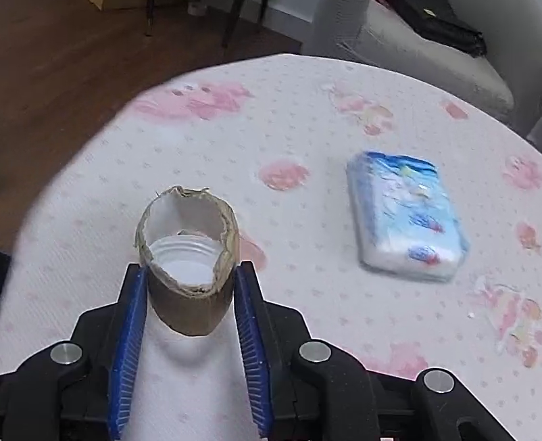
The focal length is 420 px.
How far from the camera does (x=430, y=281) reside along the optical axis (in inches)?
7.93

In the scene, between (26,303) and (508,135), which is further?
(508,135)

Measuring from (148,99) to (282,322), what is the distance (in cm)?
18.0

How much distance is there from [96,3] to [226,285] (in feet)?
5.592

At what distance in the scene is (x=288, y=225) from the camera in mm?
197

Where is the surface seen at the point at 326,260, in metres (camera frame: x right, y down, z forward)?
(0.026, 0.018, 0.190)

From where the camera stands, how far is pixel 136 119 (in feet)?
0.700

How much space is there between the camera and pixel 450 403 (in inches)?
2.63

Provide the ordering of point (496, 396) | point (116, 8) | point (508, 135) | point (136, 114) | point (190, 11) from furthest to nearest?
1. point (190, 11)
2. point (116, 8)
3. point (508, 135)
4. point (136, 114)
5. point (496, 396)

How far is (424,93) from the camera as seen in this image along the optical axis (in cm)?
35.3

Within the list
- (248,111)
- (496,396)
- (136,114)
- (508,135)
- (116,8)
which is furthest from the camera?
(116,8)

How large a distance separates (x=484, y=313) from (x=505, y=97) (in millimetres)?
993

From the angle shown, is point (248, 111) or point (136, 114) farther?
point (248, 111)

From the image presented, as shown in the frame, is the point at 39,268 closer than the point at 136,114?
Yes

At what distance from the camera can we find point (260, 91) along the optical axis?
0.879 feet

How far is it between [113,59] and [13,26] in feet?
1.504

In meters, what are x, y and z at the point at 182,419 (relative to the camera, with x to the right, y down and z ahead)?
(-0.026, 0.067, 0.125)

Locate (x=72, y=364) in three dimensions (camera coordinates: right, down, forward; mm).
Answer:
(-36, 29, 70)

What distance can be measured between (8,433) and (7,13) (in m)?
1.717

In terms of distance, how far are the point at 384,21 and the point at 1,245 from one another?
105.2cm

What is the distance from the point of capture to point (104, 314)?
0.091m

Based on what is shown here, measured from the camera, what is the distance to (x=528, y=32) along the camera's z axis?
3.080ft

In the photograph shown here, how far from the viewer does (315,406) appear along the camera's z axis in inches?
2.84
